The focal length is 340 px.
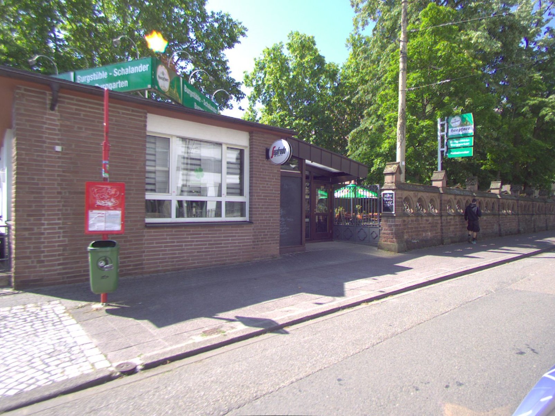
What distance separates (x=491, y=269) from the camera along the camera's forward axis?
893 centimetres

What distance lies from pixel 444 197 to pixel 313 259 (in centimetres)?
759

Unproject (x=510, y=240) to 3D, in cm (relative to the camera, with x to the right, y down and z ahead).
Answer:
(1060, 143, 1564)

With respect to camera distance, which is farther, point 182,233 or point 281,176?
point 281,176

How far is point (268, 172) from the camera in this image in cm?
912

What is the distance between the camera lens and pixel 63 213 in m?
6.07

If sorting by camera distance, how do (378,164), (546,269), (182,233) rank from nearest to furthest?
(182,233) → (546,269) → (378,164)

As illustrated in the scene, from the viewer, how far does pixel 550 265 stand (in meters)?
9.64

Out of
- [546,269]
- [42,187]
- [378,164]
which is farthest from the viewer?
[378,164]

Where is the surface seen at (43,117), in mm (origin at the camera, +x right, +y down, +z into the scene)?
(-3996, -1490, 5869)

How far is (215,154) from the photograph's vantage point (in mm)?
8638

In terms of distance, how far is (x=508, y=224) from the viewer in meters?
18.9

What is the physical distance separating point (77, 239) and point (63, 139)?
1.72m

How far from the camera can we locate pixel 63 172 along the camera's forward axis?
6.07 metres

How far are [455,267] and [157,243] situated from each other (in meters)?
7.17

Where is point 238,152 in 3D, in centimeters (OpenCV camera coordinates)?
(-115, -159, 1023)

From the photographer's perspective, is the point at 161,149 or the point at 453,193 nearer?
the point at 161,149

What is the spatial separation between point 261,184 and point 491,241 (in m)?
11.5

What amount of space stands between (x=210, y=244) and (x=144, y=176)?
2.05 metres

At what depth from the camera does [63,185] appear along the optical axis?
6072 millimetres

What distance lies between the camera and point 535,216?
22.5m

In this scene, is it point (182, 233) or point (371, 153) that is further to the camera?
point (371, 153)

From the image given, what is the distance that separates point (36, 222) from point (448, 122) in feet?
49.2
